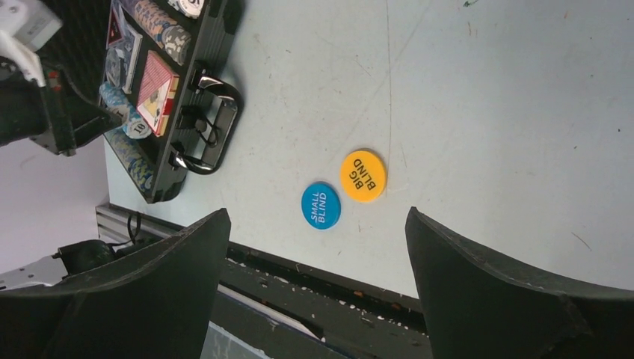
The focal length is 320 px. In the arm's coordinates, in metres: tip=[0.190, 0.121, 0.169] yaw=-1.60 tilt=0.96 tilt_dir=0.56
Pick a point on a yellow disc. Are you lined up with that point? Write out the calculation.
Yellow disc: at (364, 175)
Where the gripper would land if lowered straight down: (434, 178)
Gap right in the picture ≈ -0.066 m
Gap up in the picture ≈ -0.002 m
Picture right, in the arm's axes = (cos(yaw), sin(yaw)) = (cos(-1.60), sin(-1.60)) = (-0.029, -1.000)
Picture up, in the arm's axes = (-sin(yaw), cos(yaw)) = (1.000, -0.029)
Move = gap right * picture right + gap up * picture up = -0.066 * (-0.029, -1.000) + (-0.002) * (1.000, -0.029) = (0.000, 0.066) m
New position = tip + move = (0.190, 0.121) + (0.000, 0.066) = (0.190, 0.187) m
Length of the move = sqrt(0.000^2 + 0.066^2) = 0.066 m
Lined up (within 0.02 m)? 0.066 >= 0.02, so no
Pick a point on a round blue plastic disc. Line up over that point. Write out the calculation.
Round blue plastic disc: at (320, 198)
Where the gripper would land if lowered straight down: (434, 178)
Gap right in the picture ≈ -0.119 m
Gap up in the picture ≈ -0.030 m
Picture right, in the arm's axes = (cos(yaw), sin(yaw)) = (cos(-1.60), sin(-1.60)) = (-0.029, -1.000)
Picture up, in the arm's axes = (-sin(yaw), cos(yaw)) = (1.000, -0.029)
Move = gap right * picture right + gap up * picture up = -0.119 * (-0.029, -1.000) + (-0.030) * (1.000, -0.029) = (-0.027, 0.120) m
New position = tip + move = (0.190, 0.121) + (-0.027, 0.120) = (0.163, 0.241) m
Length of the move = sqrt((-0.027)^2 + 0.120^2) = 0.123 m
Already lined up (within 0.02 m)? 0.123 >= 0.02, so no
